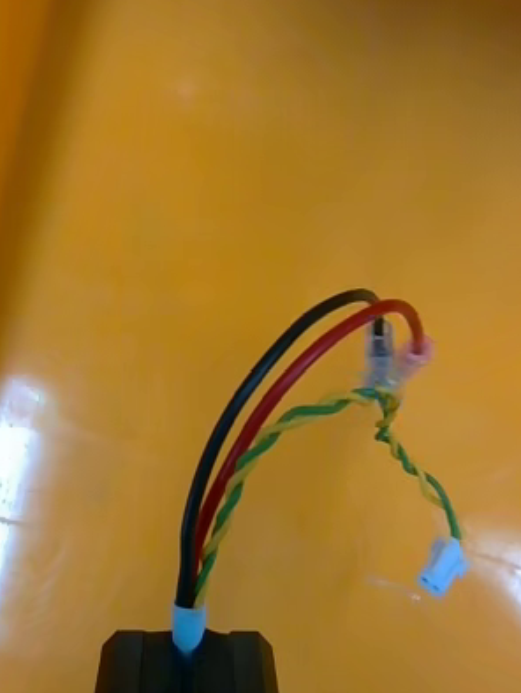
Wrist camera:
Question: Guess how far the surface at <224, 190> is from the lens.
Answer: around 16.6 cm

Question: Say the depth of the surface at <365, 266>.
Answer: around 17.5 cm

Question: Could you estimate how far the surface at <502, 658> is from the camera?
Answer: around 21.8 cm

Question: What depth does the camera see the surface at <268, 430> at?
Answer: around 18.7 cm

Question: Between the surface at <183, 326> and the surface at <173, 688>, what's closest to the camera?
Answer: the surface at <173, 688>

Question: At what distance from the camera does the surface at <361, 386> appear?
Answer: around 18.6 cm

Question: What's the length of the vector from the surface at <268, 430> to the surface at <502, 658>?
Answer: around 10.4 cm

